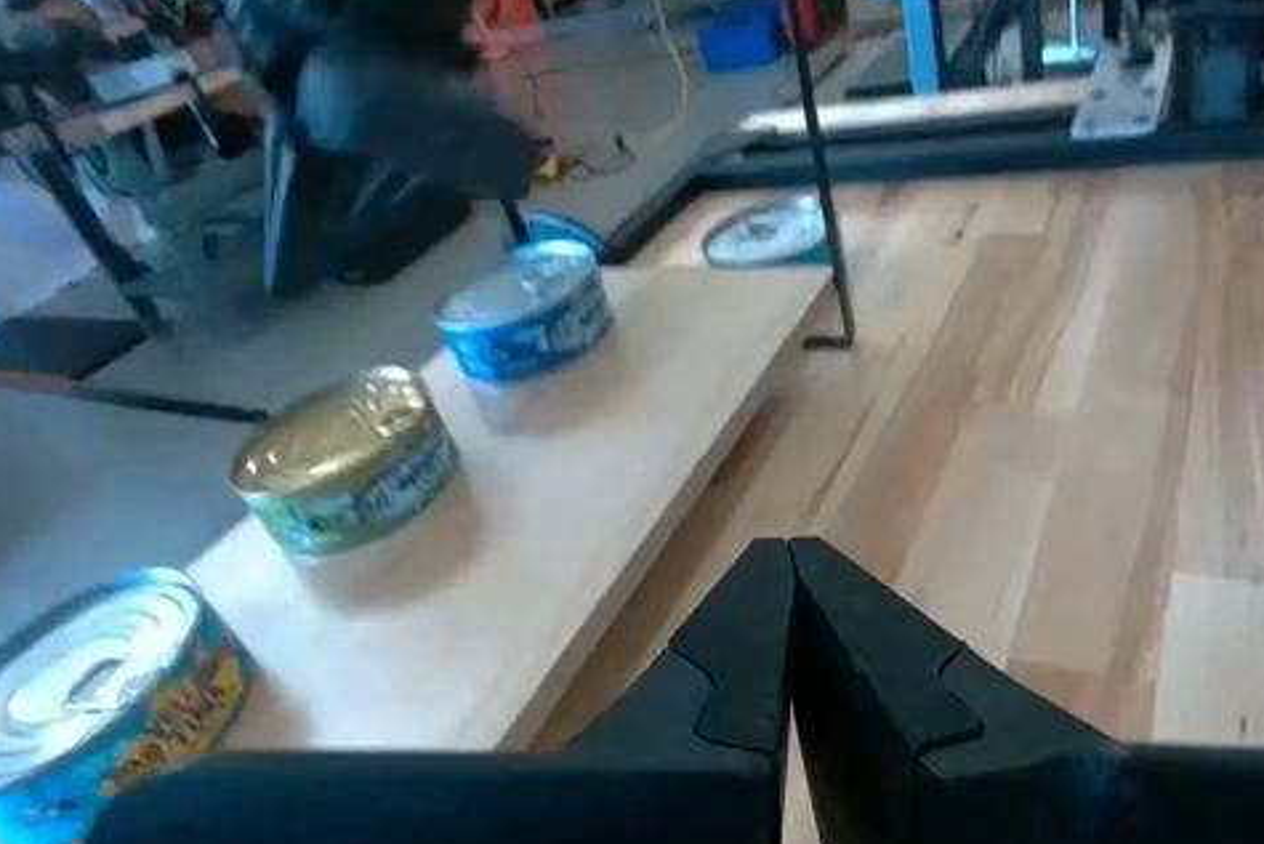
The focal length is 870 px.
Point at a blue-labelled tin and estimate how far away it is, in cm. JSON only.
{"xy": [530, 318], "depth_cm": 39.8}
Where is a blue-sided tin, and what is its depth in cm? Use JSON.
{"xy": [105, 698], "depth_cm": 25.1}
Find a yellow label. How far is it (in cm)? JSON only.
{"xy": [192, 704], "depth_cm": 26.4}
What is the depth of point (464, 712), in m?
0.258
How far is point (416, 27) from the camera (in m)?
0.245
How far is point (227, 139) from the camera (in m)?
3.249
